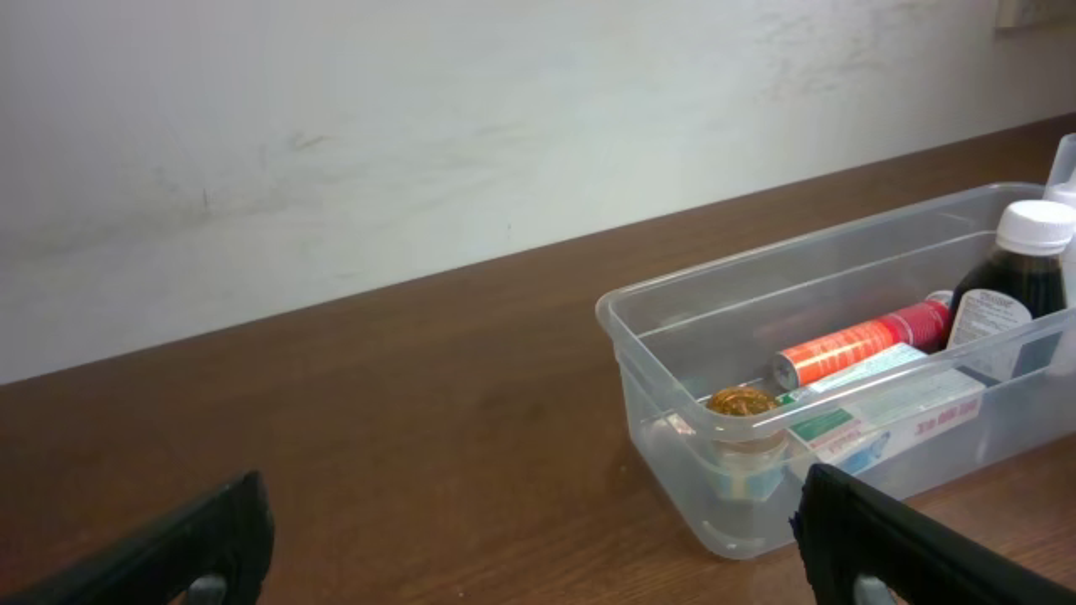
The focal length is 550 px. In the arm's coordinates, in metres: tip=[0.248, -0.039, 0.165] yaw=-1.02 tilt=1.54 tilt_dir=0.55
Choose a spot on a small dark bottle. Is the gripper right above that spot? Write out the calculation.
Small dark bottle: pixel (1011, 291)
Spot straight below the gripper: below the image
Gap right in the image ≈ 0.259 m
Gap up in the image ≈ 0.209 m
Image right, in the arm's axes = (cos(yaw), sin(yaw)) = (cos(-1.02), sin(-1.02)) = (0.523, -0.852)
Image up, in the arm's axes = (-sin(yaw), cos(yaw)) = (0.852, 0.523)
Move = gap right × image right + gap up × image up = 0.259 × (0.523, -0.852) + 0.209 × (0.852, 0.523) = (0.314, -0.111) m
Target = tip + move = (0.248, -0.039) + (0.314, -0.111) = (0.562, -0.150) m
Length of the move = √(0.314² + (-0.111)²) = 0.333 m
Lined up (within 0.02 m)? 0.333 ≥ 0.02, so no
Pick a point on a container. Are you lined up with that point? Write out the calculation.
Container: pixel (700, 325)
Spot straight below the gripper: below the image
Gap right in the image ≈ 0.089 m
Gap up in the image ≈ 0.241 m
Image right, in the arm's axes = (cos(yaw), sin(yaw)) = (cos(-1.02), sin(-1.02)) = (0.523, -0.852)
Image up, in the arm's axes = (-sin(yaw), cos(yaw)) = (0.852, 0.523)
Move = gap right × image right + gap up × image up = 0.089 × (0.523, -0.852) + 0.241 × (0.852, 0.523) = (0.252, 0.050) m
Target = tip + move = (0.248, -0.039) + (0.252, 0.050) = (0.500, 0.011) m
Length of the move = √(0.252² + 0.050²) = 0.257 m
Lined up (within 0.02 m)? 0.257 ≥ 0.02, so no
